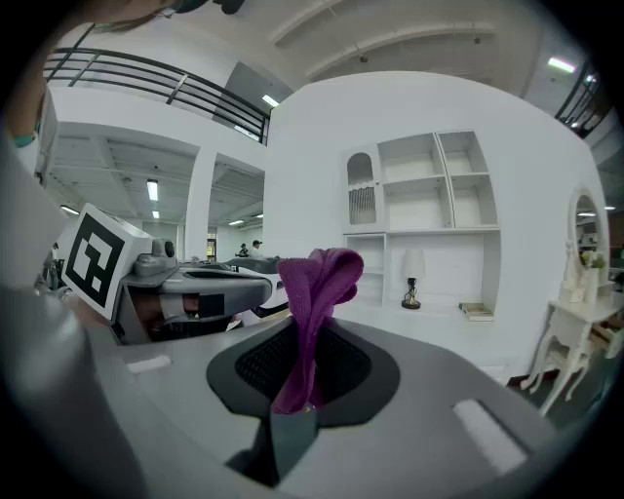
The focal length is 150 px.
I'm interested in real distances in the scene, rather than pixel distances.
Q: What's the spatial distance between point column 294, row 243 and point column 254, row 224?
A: ~317cm
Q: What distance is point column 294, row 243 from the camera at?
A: ~164cm
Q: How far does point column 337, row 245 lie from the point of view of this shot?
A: ~132cm
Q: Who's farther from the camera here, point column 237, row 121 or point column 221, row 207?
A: point column 221, row 207
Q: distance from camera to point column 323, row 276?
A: ~10cm
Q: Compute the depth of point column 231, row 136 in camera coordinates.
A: ~160cm
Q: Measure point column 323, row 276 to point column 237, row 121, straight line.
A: ~313cm
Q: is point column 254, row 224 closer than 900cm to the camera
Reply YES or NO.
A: YES
